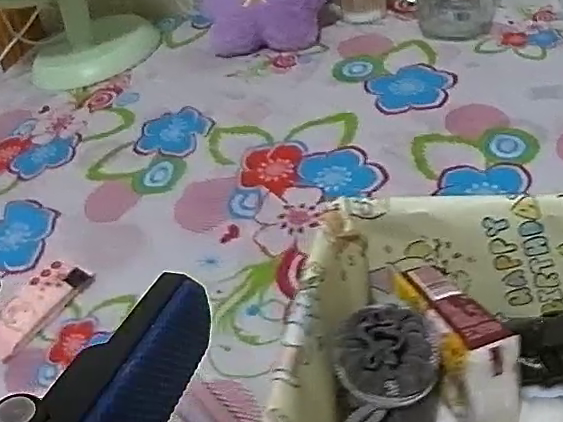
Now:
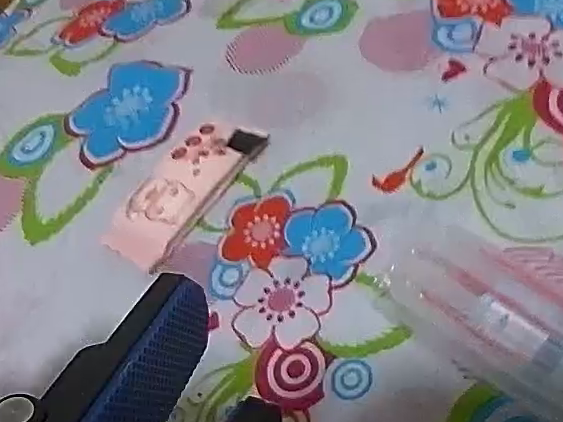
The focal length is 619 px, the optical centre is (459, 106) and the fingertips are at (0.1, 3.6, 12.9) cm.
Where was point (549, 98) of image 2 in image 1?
[291, 263]
